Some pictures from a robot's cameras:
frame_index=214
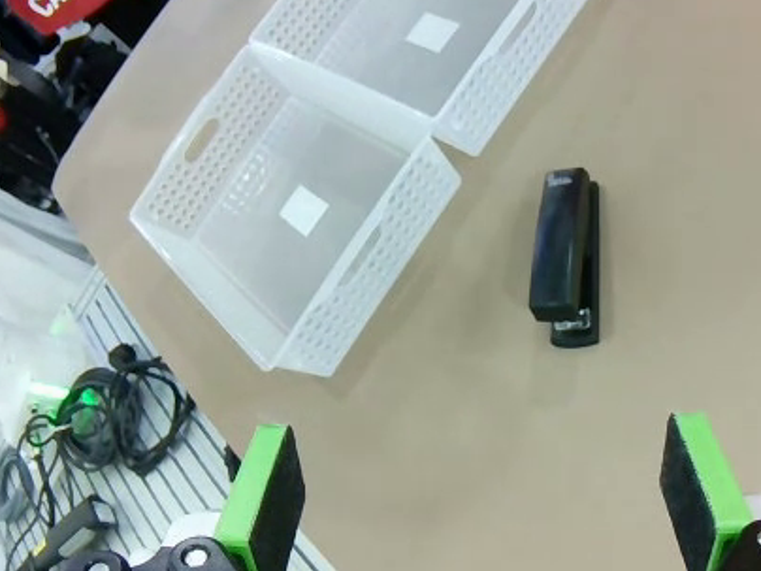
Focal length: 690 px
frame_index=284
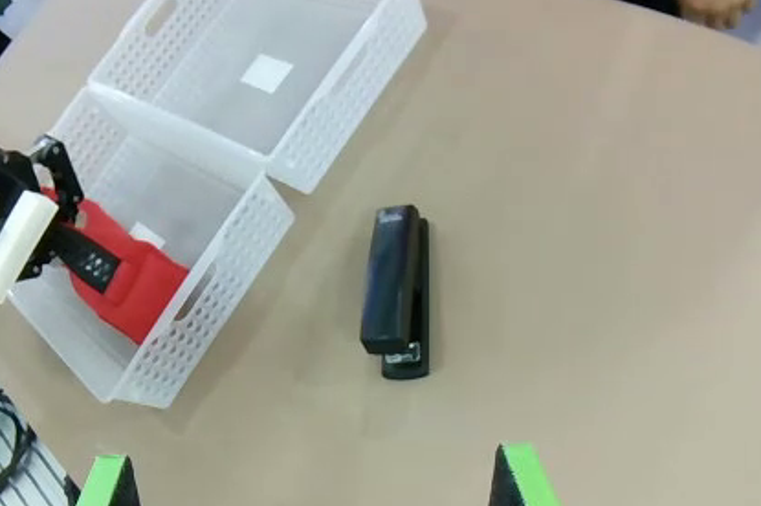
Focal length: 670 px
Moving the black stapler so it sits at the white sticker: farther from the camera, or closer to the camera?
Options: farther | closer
farther

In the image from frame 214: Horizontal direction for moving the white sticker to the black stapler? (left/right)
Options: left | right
right

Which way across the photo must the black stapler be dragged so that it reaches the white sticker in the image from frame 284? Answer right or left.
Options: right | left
left

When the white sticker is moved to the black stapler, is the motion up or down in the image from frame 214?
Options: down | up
down

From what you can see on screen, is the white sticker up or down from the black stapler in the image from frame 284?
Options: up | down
up

